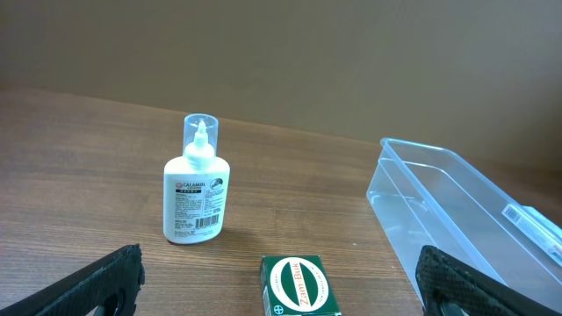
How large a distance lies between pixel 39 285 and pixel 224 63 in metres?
0.44

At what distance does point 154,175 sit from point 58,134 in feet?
0.58

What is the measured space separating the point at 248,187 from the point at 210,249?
0.423ft

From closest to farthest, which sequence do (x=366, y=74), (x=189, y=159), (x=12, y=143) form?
(x=189, y=159) < (x=12, y=143) < (x=366, y=74)

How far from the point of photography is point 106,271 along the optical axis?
3.01 inches

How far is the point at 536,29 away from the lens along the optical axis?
574 mm

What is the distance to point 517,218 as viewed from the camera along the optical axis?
34.0 cm

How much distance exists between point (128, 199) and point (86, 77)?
34.1 centimetres

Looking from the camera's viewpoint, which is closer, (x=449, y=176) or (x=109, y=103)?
(x=449, y=176)

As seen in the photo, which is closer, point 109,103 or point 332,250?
point 332,250

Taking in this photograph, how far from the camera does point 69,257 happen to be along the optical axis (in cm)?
26.7

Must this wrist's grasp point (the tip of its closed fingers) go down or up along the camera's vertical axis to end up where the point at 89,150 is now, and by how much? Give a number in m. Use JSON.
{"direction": "up", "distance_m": 0.046}

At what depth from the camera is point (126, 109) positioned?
0.55 meters

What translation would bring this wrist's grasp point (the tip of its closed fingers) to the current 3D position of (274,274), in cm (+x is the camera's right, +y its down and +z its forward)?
(-0.6, 7.5, 17.3)

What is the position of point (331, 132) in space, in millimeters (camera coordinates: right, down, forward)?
(115, -61, 655)

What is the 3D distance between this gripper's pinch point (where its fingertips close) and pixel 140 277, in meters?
0.05

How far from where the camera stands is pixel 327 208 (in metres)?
0.42

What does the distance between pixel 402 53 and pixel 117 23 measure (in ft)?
1.79

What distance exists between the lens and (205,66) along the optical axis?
0.55 meters

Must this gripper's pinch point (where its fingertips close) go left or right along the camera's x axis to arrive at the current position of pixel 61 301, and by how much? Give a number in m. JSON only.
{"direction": "left", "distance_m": 0.047}

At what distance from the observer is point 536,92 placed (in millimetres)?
649

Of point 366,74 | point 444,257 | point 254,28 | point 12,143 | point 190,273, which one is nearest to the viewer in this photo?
point 444,257

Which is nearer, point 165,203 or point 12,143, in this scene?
point 165,203

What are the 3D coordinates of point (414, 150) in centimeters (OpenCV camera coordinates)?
(20.6, -1.3, 44.1)

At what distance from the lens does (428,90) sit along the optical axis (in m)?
0.62

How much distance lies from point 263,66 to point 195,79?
13.9cm

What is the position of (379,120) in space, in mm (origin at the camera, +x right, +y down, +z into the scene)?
(225, -87, 652)
